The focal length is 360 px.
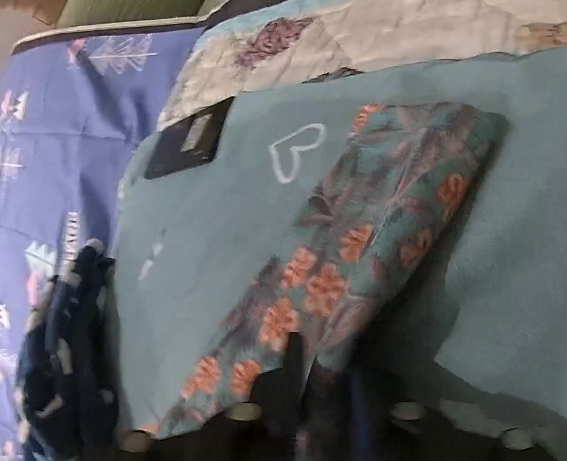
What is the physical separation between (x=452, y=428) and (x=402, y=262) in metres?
0.050

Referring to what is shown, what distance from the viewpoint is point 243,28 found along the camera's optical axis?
1.262 ft

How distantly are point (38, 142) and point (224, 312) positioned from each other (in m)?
0.871

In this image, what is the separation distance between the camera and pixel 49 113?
0.734 meters

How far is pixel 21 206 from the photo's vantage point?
2.513 feet

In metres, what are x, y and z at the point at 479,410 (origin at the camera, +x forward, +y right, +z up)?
(0.075, 0.050, -0.047)

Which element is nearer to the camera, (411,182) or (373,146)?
(411,182)

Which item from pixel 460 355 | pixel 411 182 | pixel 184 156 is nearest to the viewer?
pixel 460 355

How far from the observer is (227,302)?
7.15 inches

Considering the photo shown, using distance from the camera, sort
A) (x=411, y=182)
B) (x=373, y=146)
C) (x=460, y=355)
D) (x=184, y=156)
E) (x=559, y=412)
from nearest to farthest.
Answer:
1. (x=559, y=412)
2. (x=460, y=355)
3. (x=411, y=182)
4. (x=373, y=146)
5. (x=184, y=156)

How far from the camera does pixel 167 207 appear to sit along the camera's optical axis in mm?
313

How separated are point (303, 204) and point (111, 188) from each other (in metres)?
0.580

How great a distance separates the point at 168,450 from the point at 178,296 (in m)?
0.162

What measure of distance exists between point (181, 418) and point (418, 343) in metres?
0.126

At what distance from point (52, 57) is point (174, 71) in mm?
485

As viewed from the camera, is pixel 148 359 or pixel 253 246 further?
pixel 148 359

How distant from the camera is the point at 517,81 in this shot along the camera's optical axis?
10.6 cm

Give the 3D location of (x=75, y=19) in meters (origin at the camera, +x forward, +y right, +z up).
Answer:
(0.722, -0.576, 0.569)

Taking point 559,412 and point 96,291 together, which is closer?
point 559,412

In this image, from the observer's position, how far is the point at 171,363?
0.198 m

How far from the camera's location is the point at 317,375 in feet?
0.329

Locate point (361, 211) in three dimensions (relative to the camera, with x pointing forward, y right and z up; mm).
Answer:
(134, 29, 7)

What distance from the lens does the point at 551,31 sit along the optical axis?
10.5 cm
